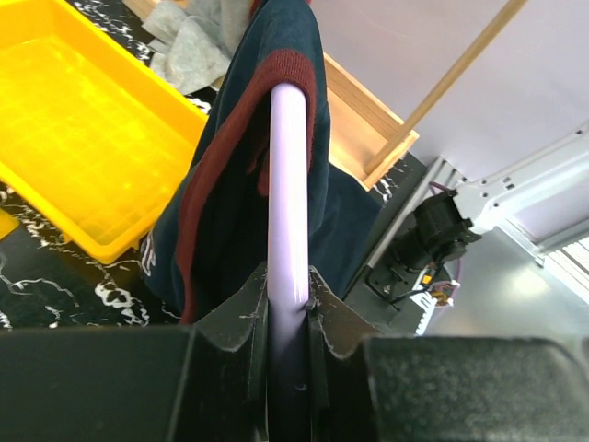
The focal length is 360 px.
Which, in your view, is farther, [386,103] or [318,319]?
[386,103]

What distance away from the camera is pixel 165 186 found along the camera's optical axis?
0.498 metres

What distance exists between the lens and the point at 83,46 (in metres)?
0.538

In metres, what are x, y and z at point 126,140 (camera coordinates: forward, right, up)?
(0.510, -0.242, 0.120)

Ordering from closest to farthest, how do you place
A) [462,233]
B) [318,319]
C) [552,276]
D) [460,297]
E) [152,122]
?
[318,319], [462,233], [152,122], [460,297], [552,276]

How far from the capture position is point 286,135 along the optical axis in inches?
4.44

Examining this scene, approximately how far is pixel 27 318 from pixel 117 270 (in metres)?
0.096

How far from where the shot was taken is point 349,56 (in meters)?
0.781

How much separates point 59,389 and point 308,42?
0.139 m

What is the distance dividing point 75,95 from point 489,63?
0.696 m

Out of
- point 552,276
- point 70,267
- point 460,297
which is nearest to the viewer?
point 70,267

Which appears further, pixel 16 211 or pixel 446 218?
pixel 446 218

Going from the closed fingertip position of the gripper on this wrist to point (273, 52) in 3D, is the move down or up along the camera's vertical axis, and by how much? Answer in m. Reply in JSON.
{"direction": "up", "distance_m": 0.081}

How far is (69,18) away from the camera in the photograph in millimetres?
517

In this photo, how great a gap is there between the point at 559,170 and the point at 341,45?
0.533 meters

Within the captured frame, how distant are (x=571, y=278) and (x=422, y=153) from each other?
41.7 centimetres

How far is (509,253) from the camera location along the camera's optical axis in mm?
731

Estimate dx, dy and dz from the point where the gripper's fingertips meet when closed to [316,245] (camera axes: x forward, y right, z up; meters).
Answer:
(0.341, 0.030, -0.009)

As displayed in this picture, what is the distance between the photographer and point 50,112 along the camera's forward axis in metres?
0.484

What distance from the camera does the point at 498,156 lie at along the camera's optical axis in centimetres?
73.5

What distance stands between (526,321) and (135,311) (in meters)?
0.656

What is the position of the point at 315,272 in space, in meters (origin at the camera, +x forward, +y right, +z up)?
(0.133, 0.007, -0.018)

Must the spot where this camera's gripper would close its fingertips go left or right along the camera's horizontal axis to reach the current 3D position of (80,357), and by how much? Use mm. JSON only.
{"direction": "left", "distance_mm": 17}

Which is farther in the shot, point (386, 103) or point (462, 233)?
point (386, 103)

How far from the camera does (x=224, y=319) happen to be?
8.5 cm

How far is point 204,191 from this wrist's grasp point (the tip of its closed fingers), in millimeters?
53

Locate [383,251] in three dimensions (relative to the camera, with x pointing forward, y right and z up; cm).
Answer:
(58.9, 14.3, -4.5)
